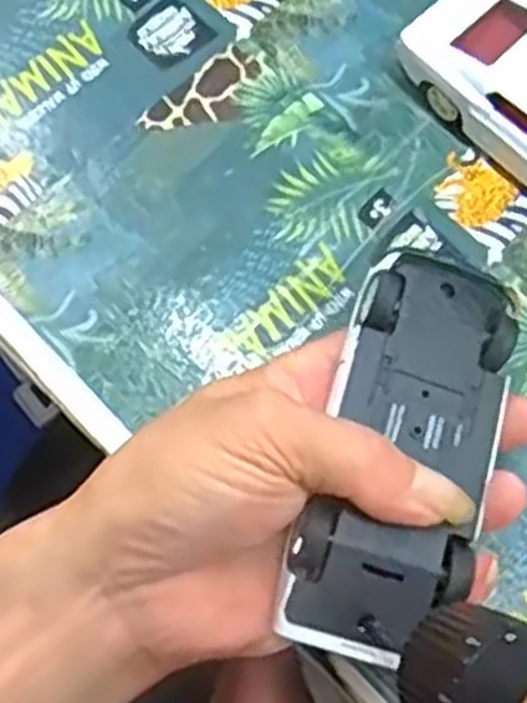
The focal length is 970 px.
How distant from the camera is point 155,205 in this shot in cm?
37.8

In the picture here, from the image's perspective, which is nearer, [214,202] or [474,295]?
[474,295]

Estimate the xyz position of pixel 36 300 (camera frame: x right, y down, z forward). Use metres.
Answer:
(-0.084, -0.019, 0.366)

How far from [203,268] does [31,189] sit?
0.075 m

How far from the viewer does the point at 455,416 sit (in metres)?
0.299

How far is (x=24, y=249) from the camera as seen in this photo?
14.67 inches

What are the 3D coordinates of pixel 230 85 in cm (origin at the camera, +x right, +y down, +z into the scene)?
(-1.3, -10.8, 39.4)

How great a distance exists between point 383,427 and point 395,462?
21 mm

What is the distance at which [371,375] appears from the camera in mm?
298

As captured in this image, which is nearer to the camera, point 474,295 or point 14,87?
point 474,295

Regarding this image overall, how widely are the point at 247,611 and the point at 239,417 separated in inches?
2.27

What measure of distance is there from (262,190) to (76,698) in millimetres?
194

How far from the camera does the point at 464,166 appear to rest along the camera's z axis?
0.379 metres

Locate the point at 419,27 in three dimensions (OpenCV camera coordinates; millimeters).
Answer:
(60, -124, 365)

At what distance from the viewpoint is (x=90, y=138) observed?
0.387m

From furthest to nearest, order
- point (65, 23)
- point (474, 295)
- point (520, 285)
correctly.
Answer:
point (65, 23), point (520, 285), point (474, 295)

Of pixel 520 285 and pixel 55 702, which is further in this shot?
pixel 520 285

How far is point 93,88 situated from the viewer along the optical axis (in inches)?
15.52

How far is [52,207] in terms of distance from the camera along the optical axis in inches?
14.84

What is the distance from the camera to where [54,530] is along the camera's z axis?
280 millimetres

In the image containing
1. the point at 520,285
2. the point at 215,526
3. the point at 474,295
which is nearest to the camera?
the point at 215,526

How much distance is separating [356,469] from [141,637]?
0.247 feet

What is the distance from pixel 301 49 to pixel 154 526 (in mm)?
223
